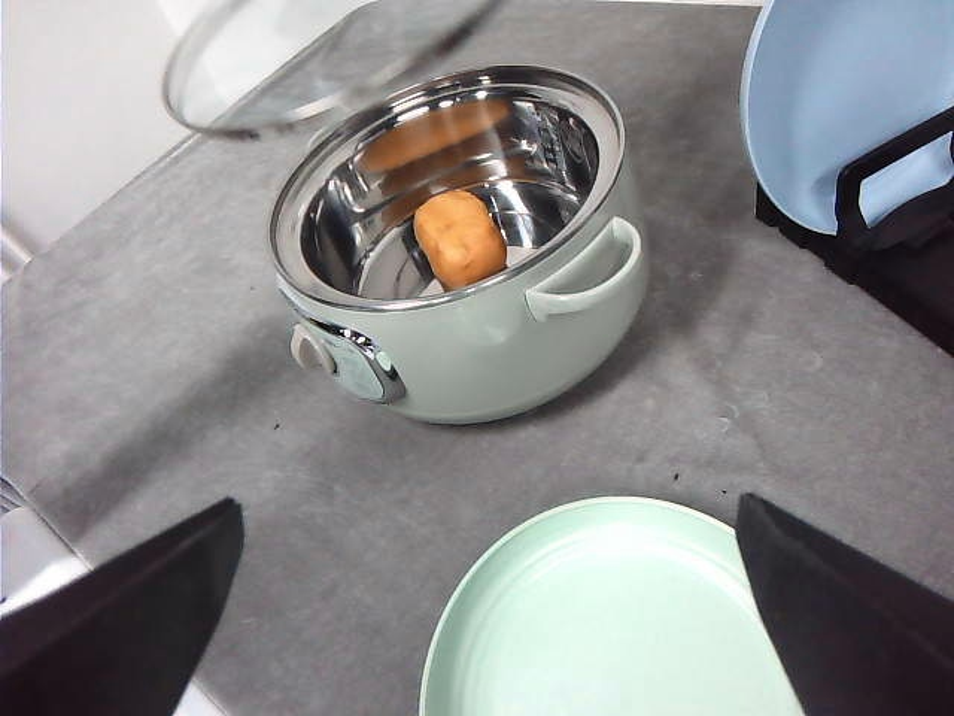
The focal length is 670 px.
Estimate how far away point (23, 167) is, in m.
1.371
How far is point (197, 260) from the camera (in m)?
0.700
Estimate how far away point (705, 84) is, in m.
0.652
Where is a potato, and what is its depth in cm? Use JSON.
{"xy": [459, 237], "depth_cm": 45.2}
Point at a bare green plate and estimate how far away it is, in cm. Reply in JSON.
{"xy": [611, 618], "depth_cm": 36.1}
